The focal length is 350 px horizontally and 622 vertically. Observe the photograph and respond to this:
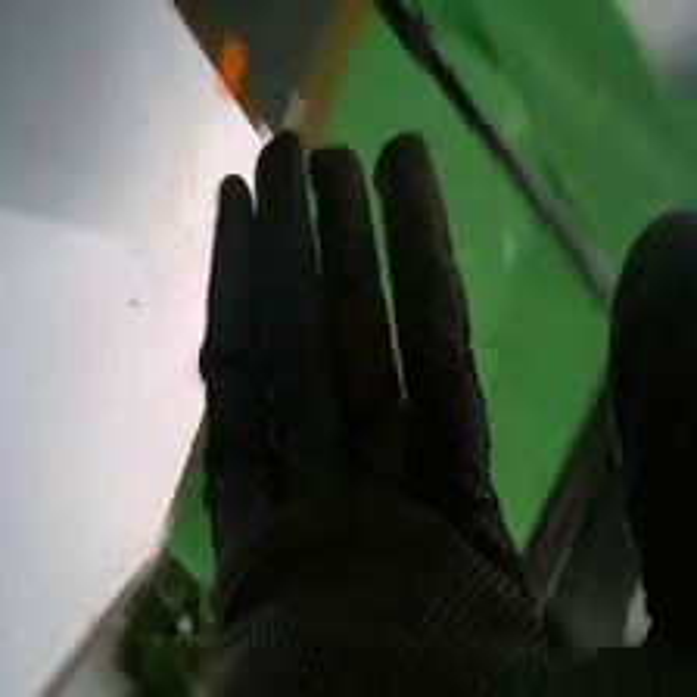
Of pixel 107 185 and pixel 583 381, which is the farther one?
pixel 583 381

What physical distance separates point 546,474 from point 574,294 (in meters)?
0.43

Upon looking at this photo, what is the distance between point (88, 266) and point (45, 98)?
0.05m

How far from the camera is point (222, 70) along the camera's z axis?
0.19 m

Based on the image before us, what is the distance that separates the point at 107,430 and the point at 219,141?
0.13 meters

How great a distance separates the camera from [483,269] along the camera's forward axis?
1331 millimetres

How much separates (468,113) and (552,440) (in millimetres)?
1251

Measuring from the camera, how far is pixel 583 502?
10.020ft

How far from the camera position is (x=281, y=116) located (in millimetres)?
288

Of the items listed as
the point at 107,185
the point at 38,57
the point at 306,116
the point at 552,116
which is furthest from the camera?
the point at 552,116

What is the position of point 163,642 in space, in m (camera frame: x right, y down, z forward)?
(-1.400, 1.240, 2.589)

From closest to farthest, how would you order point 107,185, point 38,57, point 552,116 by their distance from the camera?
point 38,57 → point 107,185 → point 552,116

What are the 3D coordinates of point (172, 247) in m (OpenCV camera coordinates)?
(-0.108, -0.033, 0.211)

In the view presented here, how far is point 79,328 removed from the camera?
162mm

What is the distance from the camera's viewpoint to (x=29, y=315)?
13.3 centimetres

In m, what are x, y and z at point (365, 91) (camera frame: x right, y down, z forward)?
(0.049, -0.511, 1.255)

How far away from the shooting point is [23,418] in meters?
0.15

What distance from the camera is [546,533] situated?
3043mm

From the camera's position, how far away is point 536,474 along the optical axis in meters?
1.45

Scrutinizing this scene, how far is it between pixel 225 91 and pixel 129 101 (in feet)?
0.22

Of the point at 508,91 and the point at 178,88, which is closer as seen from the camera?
the point at 178,88

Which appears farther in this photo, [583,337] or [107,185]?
[583,337]

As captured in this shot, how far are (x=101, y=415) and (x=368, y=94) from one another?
1.19 m
